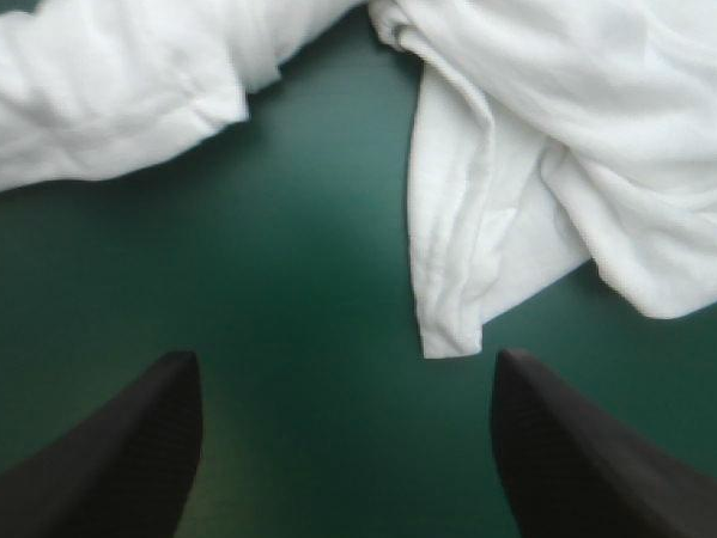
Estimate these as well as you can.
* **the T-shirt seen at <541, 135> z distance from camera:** 22.8 centimeters
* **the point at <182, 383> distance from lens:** 10.7 centimeters
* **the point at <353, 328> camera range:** 23.3 centimeters
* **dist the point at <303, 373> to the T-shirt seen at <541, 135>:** 13.1 centimeters
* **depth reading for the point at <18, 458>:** 23.4 centimeters
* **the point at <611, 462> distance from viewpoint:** 8.0 centimeters
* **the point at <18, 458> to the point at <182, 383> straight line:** 17.0 centimeters
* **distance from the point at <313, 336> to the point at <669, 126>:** 15.2 centimeters
